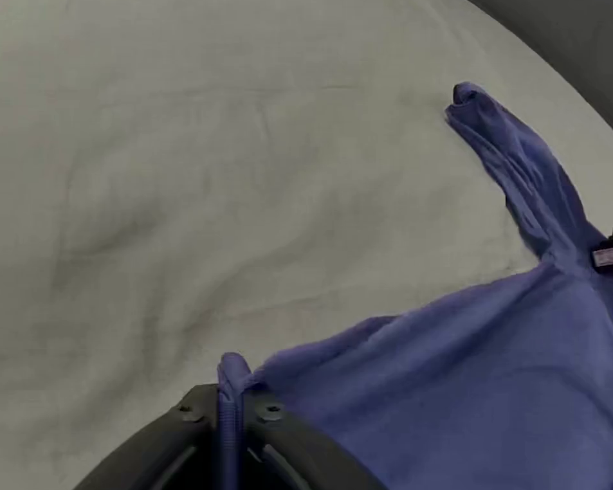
How far does the camera sit from the spot at pixel (134, 200)?
Answer:
0.234 m
How far is the spot at pixel (300, 209) to the spot at pixel (33, 112)?
Answer:
0.255 m
Tell me the distance from the viewpoint to the spot at pixel (341, 47).
Answer:
0.449 m
Pick the nearer of the spot at pixel (444, 435) and the spot at pixel (258, 177).
Answer:
the spot at pixel (444, 435)
Work out whether the spot at pixel (300, 209) or the spot at pixel (469, 180) is the more distant one.
Answer:
the spot at pixel (469, 180)
Guess how far the spot at pixel (33, 112) is from the lens.
Answer:
0.249 m
